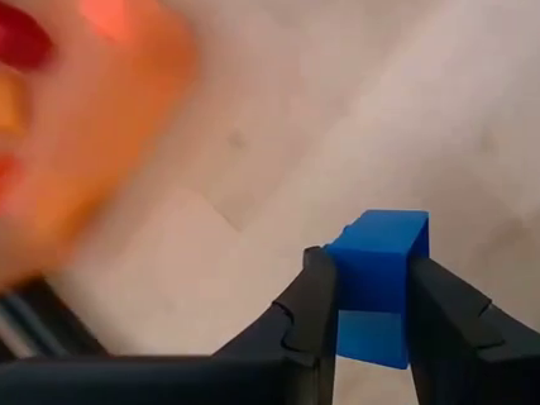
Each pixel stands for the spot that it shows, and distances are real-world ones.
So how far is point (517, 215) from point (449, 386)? 13.4 cm
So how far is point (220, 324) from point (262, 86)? 12.6 cm
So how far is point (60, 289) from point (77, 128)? 12.5 cm
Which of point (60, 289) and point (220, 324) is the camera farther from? point (60, 289)
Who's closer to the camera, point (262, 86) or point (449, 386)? point (449, 386)
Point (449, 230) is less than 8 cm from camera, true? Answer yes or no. no
